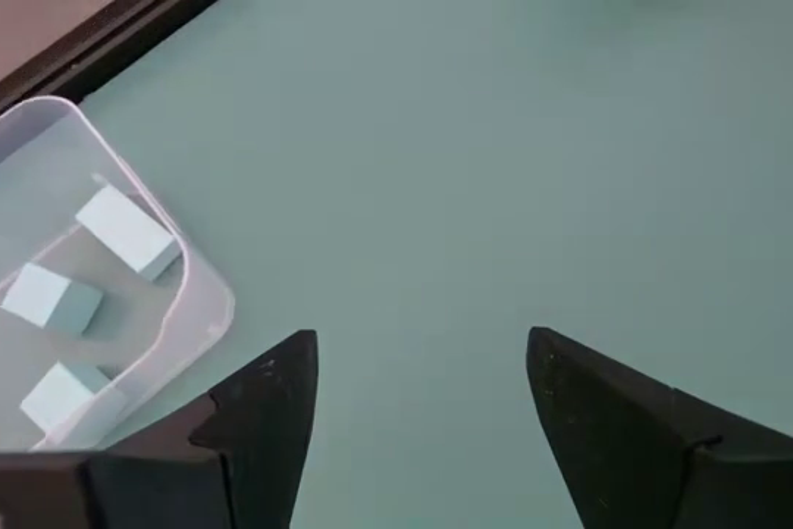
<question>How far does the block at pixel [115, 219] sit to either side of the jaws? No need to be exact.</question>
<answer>Left: 17 centimetres.</answer>
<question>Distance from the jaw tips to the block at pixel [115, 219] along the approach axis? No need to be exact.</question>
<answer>About 18 centimetres.</answer>
